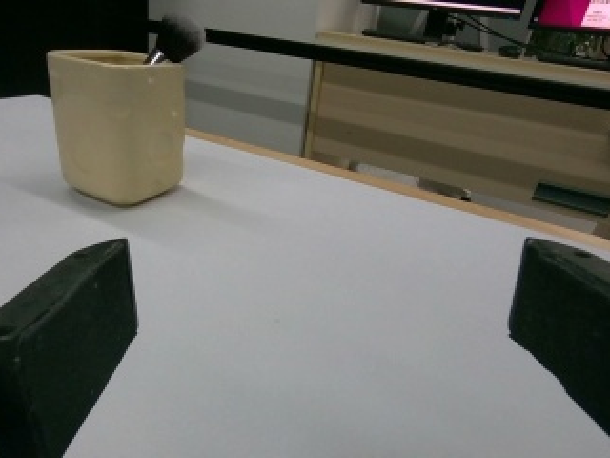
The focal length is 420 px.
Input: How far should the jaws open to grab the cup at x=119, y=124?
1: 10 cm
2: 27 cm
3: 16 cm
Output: 1
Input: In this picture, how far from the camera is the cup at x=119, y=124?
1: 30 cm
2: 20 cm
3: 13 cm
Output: 1
